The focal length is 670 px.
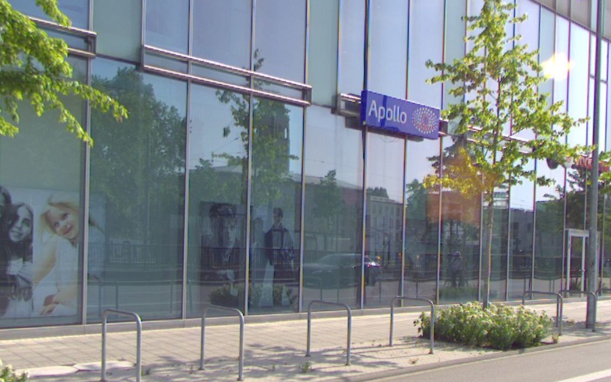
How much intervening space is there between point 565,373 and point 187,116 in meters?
7.59

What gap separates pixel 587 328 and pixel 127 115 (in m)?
11.8

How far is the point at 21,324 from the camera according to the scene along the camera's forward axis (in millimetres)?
10252

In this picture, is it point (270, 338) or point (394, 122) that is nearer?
point (270, 338)

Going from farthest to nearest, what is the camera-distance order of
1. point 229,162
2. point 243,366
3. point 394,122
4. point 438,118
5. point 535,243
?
1. point 535,243
2. point 229,162
3. point 438,118
4. point 394,122
5. point 243,366

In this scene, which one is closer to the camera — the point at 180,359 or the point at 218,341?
the point at 180,359

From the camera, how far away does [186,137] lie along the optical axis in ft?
40.9

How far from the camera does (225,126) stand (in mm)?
18583

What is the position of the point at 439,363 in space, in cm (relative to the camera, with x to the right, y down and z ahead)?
(200, 247, 996)

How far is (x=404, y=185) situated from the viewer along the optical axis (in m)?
16.9

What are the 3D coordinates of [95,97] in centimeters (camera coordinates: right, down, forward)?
(-225, -95, 718)

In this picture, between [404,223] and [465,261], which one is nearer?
[404,223]

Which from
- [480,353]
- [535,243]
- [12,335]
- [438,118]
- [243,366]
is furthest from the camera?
[535,243]

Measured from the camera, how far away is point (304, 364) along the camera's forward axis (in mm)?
9013

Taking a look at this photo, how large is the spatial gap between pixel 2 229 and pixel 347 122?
26.3 ft

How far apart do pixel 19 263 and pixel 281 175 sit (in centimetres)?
875

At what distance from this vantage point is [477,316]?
11931mm

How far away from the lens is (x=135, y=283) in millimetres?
25632

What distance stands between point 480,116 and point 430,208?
3824 cm

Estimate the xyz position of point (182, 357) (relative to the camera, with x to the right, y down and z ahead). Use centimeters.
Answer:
(-180, 233, 954)

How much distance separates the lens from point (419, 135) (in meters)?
17.8

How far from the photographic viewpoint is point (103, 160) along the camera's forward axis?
6212 centimetres

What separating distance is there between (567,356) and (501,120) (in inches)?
180
